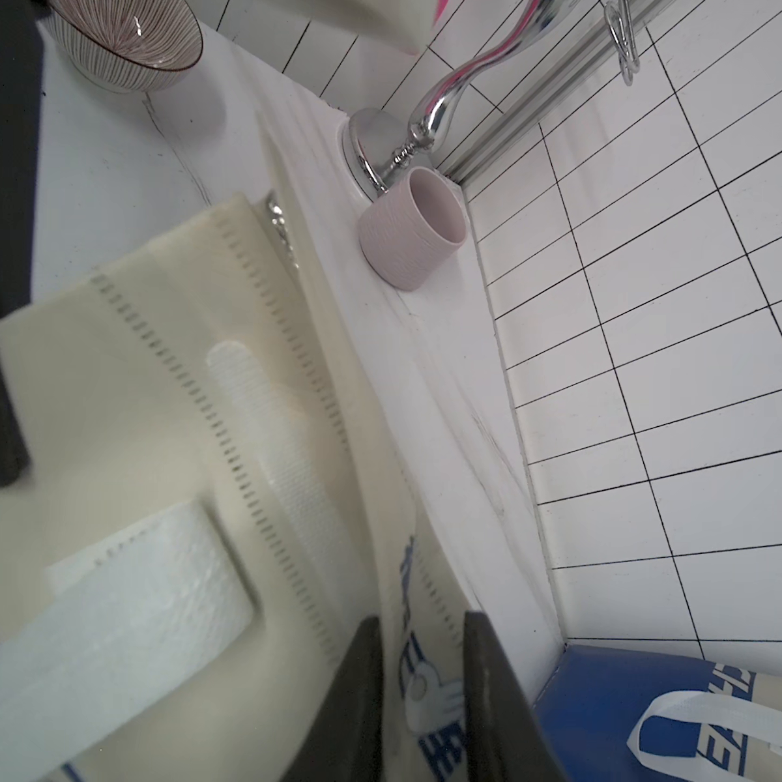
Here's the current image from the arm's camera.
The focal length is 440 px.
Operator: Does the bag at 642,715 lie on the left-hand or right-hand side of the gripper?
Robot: Going by the photo, right.
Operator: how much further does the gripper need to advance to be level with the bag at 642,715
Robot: 16.2 cm forward.
